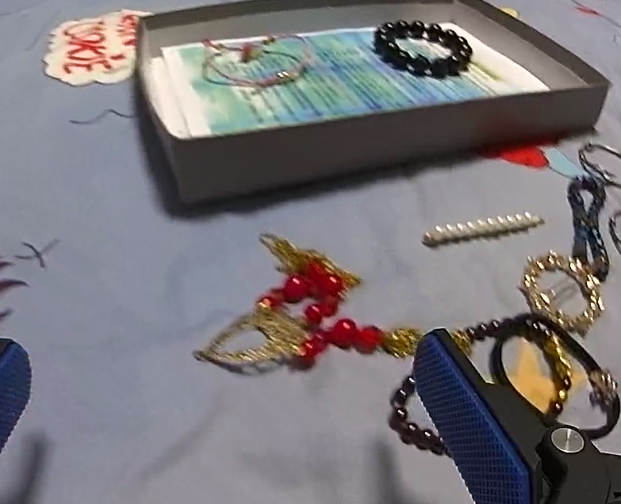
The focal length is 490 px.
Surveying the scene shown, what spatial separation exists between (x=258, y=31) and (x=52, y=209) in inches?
9.05

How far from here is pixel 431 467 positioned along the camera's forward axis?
140 mm

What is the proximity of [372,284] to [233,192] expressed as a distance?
0.078 metres

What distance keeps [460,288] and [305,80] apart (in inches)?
7.47

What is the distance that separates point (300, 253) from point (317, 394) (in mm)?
68

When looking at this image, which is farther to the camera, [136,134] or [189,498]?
[136,134]

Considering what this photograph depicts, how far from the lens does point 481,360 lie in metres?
0.167

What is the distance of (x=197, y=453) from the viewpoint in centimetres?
13.4

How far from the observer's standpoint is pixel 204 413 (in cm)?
14.4

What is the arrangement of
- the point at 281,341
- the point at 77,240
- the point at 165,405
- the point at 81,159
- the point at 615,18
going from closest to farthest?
the point at 165,405, the point at 281,341, the point at 77,240, the point at 81,159, the point at 615,18

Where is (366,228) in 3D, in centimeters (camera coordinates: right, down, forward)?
(2.5, -1.0, 21.8)

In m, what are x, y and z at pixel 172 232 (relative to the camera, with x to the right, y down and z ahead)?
(-0.060, -0.008, 0.209)

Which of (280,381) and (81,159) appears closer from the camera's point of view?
(280,381)

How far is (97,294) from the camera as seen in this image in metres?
0.176

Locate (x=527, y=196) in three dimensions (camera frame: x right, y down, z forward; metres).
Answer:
(0.115, -0.027, 0.240)

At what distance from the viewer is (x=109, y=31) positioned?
356 mm

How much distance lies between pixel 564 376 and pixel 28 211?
0.244m

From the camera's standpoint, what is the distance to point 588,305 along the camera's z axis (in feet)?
0.607

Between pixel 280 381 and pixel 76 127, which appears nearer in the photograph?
pixel 280 381

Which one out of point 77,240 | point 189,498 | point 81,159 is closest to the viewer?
point 189,498

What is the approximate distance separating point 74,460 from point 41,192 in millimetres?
147

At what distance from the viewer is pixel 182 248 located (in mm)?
202

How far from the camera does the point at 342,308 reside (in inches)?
7.20
